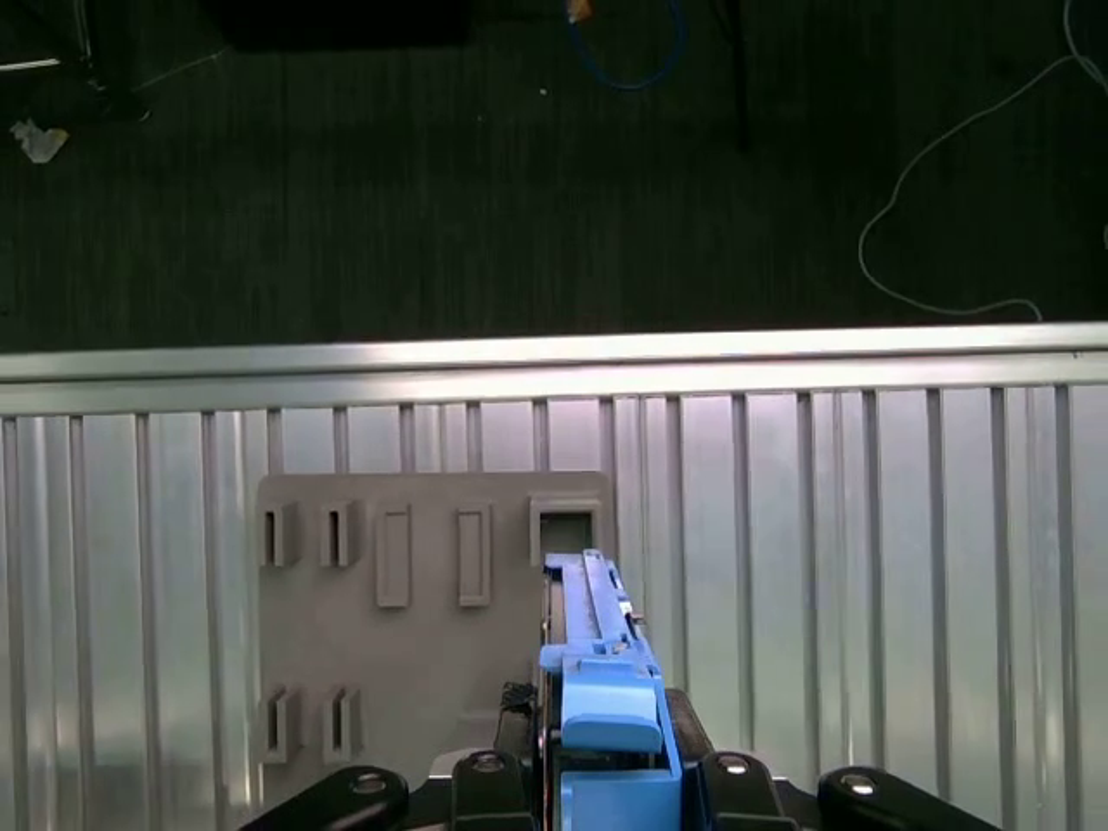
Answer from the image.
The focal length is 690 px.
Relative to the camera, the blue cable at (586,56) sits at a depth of 122.4 cm.
